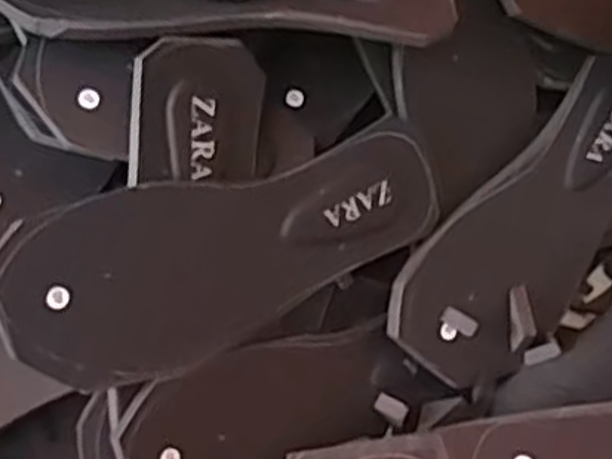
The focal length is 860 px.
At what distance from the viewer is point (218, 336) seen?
0.48m

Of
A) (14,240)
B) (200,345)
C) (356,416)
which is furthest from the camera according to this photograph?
(356,416)

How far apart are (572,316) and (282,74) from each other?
0.883 feet

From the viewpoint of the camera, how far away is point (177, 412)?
1.524 ft

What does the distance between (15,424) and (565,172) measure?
15.28 inches

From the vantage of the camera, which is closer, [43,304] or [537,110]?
[43,304]

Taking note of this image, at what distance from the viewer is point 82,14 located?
0.46 m

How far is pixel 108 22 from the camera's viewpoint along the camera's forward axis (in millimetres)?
457

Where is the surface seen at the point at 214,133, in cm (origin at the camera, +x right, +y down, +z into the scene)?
(-5.0, -5.2, 47.5)

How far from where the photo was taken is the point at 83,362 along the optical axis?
0.45 m

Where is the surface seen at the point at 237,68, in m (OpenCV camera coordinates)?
(-0.038, -0.089, 0.480)

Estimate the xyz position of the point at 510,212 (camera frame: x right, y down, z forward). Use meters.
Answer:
(0.131, -0.011, 0.550)

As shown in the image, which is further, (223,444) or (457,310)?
(457,310)

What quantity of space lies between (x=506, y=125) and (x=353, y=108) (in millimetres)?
102

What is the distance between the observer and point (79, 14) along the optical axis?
45.5 centimetres

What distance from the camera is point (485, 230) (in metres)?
0.54

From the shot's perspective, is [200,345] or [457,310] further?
[457,310]

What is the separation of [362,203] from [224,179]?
8.3 centimetres

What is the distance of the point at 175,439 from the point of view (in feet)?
1.52

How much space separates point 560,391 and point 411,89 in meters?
0.21

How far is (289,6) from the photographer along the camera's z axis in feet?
1.57

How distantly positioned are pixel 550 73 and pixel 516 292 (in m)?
0.15

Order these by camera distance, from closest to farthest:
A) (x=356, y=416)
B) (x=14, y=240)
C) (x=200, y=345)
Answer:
1. (x=14, y=240)
2. (x=200, y=345)
3. (x=356, y=416)
